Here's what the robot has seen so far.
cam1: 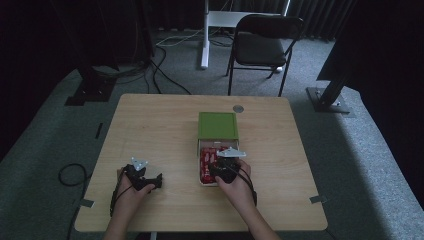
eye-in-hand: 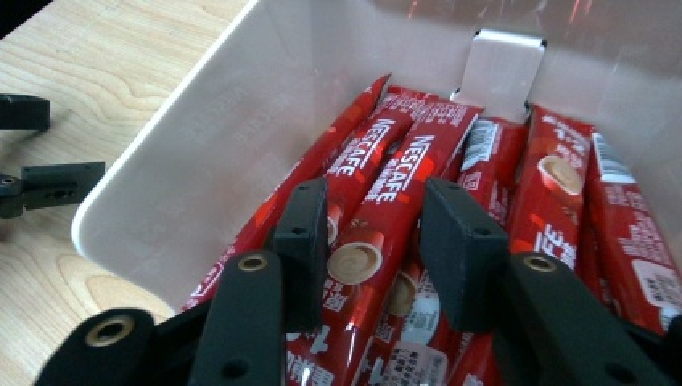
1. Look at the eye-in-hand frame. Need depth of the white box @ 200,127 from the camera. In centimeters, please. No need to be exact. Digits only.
9
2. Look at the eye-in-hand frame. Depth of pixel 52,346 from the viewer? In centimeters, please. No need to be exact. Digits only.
18
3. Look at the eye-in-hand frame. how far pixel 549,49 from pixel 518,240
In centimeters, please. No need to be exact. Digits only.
7
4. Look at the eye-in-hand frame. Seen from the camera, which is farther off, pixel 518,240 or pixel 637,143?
pixel 637,143
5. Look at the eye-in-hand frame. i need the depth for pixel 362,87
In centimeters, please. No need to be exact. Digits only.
17
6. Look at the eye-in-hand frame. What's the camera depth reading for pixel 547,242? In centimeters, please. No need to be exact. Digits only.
9
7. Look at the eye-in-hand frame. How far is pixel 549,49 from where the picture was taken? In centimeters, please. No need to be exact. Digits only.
13
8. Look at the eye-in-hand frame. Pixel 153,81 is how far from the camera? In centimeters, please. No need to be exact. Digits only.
27
